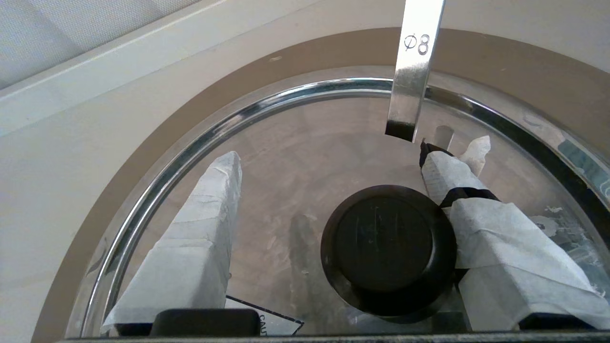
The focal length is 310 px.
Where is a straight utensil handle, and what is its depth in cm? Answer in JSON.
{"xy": [422, 15], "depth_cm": 12.1}
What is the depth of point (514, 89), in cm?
15.4
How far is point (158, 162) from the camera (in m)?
0.191
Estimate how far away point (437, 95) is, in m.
0.165
